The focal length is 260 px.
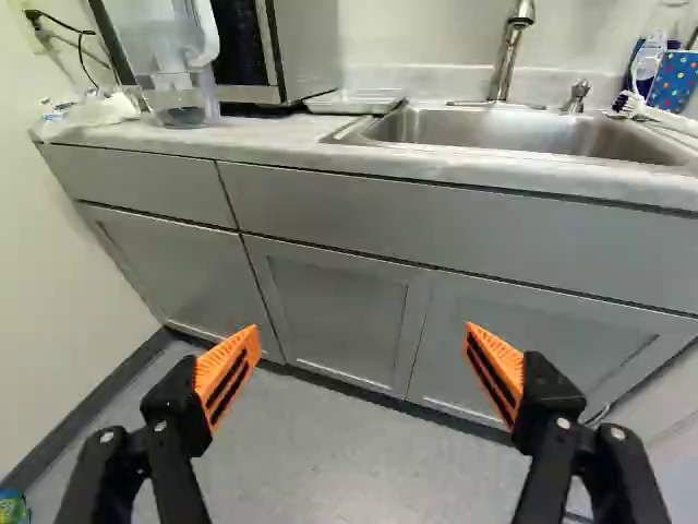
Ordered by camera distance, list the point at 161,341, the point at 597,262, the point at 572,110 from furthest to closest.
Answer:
the point at 161,341
the point at 572,110
the point at 597,262

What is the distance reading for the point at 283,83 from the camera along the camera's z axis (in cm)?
56.8

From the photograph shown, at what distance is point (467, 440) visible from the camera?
78.3cm

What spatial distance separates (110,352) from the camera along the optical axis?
871mm

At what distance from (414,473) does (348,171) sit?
79.9 centimetres

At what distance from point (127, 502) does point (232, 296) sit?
73.6 cm

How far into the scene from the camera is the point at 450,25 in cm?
71.0

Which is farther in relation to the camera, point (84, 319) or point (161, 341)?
point (161, 341)

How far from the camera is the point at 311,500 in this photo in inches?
26.21

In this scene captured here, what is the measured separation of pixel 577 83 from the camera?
62.9 centimetres

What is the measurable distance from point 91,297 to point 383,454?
1010 mm

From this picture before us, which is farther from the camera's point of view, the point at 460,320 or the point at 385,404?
the point at 385,404

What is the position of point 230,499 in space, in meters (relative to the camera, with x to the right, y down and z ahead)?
(-0.335, 0.587, 0.660)

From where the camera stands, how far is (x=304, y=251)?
0.57 m

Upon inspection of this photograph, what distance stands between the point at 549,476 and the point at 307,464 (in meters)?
0.82

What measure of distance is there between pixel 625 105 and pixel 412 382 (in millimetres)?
853

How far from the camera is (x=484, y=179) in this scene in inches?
14.70

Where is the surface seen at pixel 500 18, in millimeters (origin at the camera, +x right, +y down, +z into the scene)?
(372, -678, 671)

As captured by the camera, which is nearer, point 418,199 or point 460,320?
point 418,199

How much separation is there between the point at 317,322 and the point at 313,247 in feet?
0.89

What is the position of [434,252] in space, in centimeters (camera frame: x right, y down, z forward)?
(13.8, -3.6, 48.0)

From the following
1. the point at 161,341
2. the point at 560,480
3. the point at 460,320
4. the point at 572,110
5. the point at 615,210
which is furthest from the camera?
the point at 161,341

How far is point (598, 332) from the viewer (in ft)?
1.55
